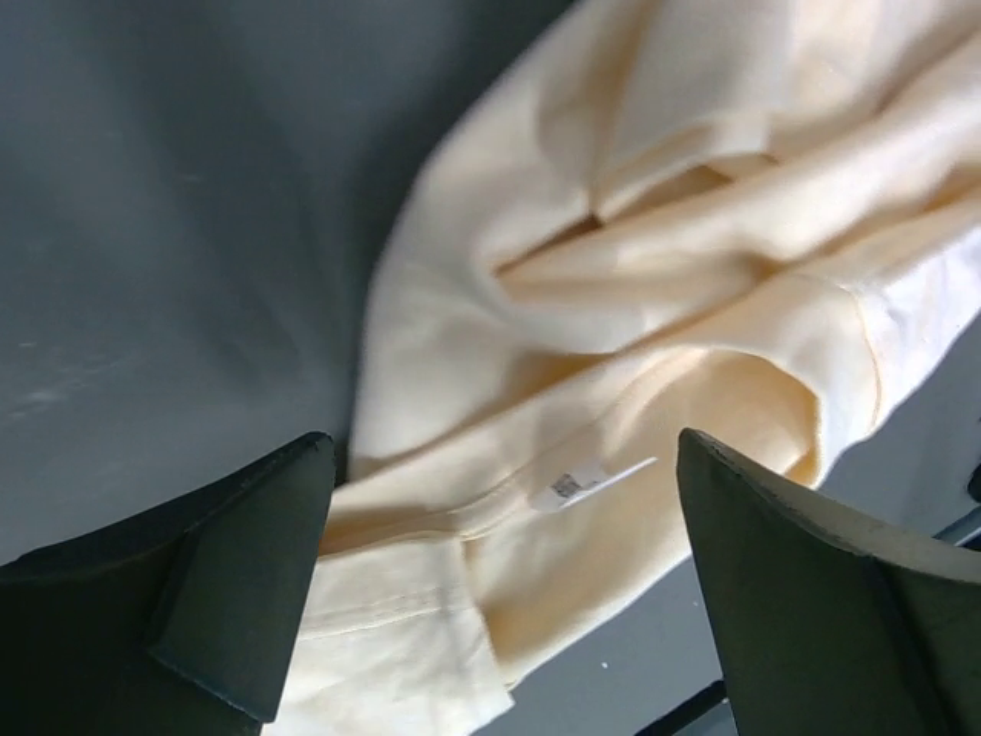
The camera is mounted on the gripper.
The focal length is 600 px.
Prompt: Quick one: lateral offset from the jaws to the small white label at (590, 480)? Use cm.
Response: right by 2.6 cm

